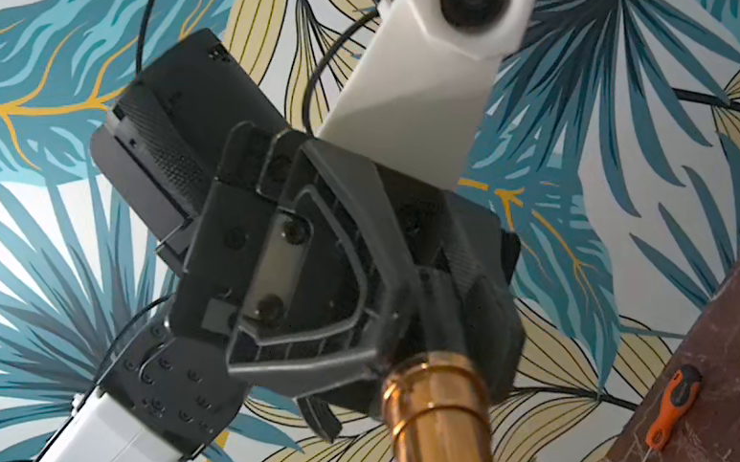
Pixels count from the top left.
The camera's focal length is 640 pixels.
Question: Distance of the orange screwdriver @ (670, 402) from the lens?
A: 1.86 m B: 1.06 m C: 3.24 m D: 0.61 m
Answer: D

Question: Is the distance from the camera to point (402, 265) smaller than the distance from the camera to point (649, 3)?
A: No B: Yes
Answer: B

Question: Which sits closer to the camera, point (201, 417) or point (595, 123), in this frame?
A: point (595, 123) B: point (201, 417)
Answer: B

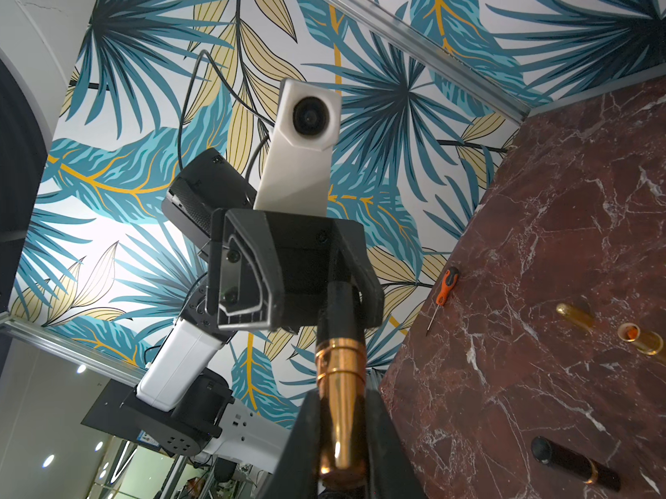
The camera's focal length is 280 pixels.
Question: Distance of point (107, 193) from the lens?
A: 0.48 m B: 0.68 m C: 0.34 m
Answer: B

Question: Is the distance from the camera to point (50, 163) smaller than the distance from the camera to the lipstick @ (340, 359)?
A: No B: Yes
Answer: A

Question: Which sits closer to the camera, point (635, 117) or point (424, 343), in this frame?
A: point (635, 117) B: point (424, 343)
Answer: A

